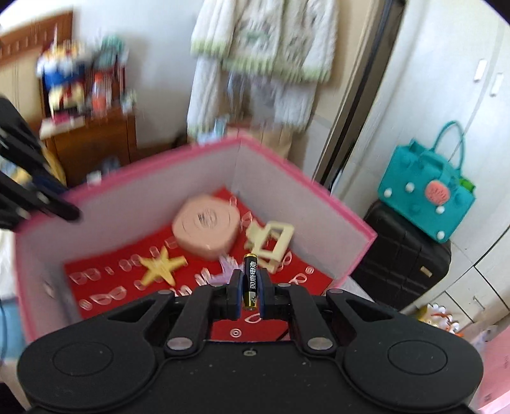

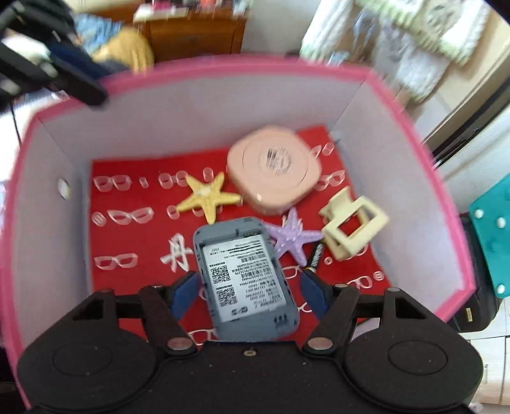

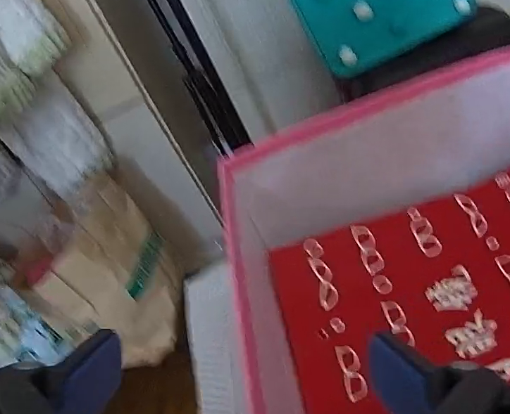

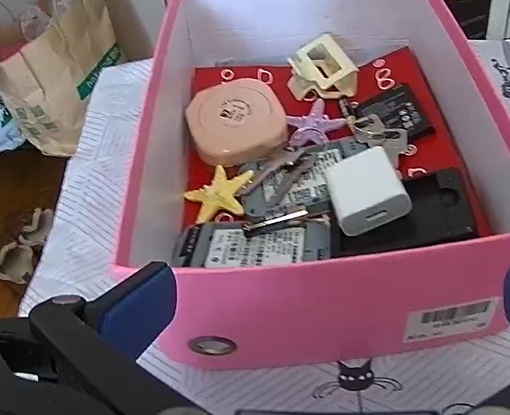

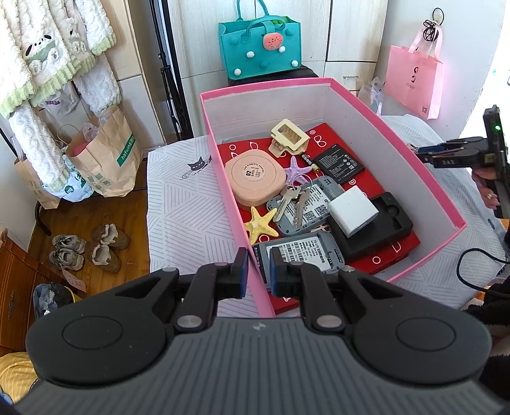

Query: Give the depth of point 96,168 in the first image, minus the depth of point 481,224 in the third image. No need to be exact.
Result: 24 in
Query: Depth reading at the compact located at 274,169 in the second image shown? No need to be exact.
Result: 8 in
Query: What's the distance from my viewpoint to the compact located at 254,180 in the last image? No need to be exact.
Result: 12 in
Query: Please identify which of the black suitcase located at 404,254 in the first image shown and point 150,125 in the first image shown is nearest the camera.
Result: the black suitcase located at 404,254 in the first image shown
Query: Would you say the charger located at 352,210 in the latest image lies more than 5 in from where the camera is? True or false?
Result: true
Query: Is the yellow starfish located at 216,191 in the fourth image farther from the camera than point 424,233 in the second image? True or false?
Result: true
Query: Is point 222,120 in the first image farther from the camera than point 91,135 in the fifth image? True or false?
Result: true
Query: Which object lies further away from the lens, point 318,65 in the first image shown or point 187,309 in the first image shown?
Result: point 318,65 in the first image shown
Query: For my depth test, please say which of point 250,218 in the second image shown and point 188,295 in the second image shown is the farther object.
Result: point 250,218 in the second image shown
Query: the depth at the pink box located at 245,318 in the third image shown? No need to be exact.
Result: 9 in
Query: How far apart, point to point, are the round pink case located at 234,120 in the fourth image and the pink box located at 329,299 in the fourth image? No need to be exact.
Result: 8 in
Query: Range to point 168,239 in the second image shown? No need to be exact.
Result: 8 in
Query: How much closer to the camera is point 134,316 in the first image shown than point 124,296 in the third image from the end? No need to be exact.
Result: 37 in
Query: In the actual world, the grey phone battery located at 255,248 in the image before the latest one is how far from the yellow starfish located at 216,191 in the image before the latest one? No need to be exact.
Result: 2 in
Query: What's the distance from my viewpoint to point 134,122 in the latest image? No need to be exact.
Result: 43 in
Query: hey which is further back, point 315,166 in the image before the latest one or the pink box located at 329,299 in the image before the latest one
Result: point 315,166 in the image before the latest one
